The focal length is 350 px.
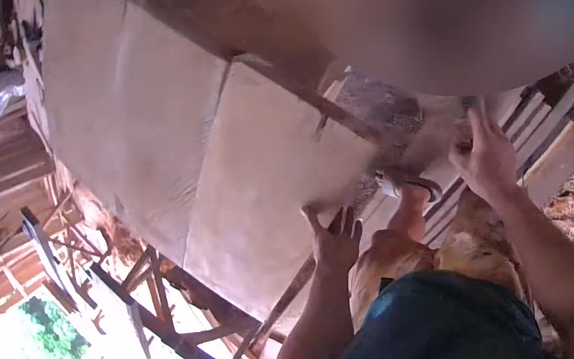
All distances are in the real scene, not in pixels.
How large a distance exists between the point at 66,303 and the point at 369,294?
360.4 centimetres

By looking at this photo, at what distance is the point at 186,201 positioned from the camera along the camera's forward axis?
817mm

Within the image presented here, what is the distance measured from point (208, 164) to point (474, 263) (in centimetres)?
53.3

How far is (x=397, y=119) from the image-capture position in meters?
1.34

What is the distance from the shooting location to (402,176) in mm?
1270

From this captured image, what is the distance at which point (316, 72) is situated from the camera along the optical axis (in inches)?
20.33

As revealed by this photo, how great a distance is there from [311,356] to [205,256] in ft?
1.89

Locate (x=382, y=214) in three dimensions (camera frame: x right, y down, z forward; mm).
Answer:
(385, 144, 1365)

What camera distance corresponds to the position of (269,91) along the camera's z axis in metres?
0.55

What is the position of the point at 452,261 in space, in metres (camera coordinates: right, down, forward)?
(0.258, 0.136, 0.494)

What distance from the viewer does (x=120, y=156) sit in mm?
883

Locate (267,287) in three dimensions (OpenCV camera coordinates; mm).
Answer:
(-57, 280, 864)

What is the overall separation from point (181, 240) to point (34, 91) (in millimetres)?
2243

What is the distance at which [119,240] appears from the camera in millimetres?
3369

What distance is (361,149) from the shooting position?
0.54 m

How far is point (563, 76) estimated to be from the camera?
0.92 metres
